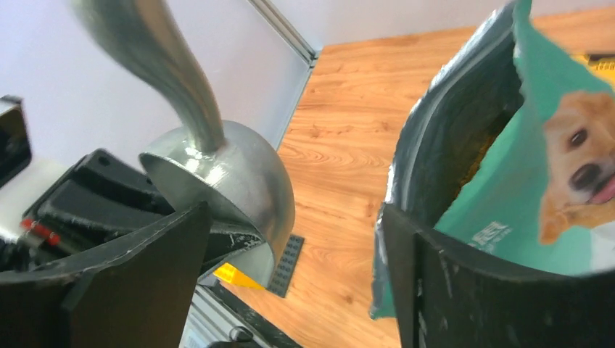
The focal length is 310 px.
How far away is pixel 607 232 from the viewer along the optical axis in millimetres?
241

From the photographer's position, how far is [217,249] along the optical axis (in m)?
0.20

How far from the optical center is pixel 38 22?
0.52m

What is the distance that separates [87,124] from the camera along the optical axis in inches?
23.12

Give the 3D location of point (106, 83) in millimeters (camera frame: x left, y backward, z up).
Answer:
(384, -598, 173)

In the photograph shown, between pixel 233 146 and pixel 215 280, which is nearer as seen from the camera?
pixel 233 146

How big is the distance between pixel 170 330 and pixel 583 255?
0.30 meters

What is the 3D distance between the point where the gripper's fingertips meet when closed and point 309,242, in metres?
0.53

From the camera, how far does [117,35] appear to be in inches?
2.77

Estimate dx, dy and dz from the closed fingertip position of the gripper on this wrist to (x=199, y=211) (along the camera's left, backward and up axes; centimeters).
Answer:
(3.9, 1.6, 0.1)

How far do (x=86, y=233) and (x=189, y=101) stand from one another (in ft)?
0.43

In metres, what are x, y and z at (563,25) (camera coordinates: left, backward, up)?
(-0.435, -0.517, 0.246)

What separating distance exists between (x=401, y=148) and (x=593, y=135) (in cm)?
14.0

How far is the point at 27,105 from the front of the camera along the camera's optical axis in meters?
0.52

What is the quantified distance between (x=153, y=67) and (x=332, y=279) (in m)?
0.57

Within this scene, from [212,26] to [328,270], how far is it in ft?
2.00

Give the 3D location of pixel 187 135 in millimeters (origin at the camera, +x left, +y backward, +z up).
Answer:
(43, -114, 14)

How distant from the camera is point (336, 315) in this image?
55.8cm

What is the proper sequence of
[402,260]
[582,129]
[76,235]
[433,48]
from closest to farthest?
[402,260], [76,235], [582,129], [433,48]

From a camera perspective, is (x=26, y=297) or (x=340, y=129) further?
(x=340, y=129)

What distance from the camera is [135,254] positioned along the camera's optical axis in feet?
0.28

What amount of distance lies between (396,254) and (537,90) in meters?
0.14

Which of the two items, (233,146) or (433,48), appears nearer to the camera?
(233,146)

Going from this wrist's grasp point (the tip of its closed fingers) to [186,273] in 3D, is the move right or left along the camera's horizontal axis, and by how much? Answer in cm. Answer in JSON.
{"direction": "left", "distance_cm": 4.0}

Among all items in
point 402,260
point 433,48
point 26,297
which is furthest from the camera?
point 433,48

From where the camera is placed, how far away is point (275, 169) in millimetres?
139

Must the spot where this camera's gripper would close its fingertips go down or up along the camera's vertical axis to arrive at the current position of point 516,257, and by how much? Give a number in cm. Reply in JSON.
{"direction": "down", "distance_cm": 4.2}
